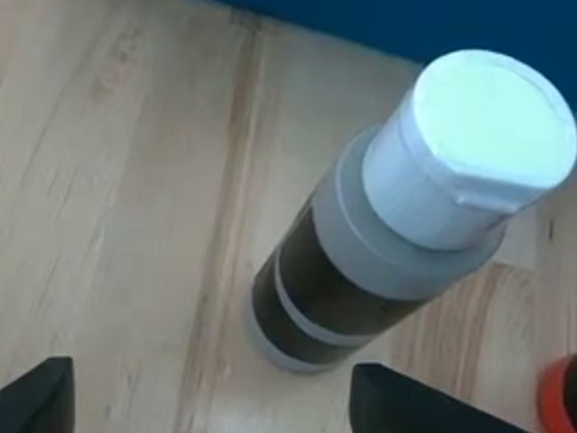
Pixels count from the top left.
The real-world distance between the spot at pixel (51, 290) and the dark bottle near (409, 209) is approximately one hundred eight millimetres.
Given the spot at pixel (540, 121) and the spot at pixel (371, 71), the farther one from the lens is the spot at pixel (371, 71).
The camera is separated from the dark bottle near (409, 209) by one hundred fifteen millimetres.
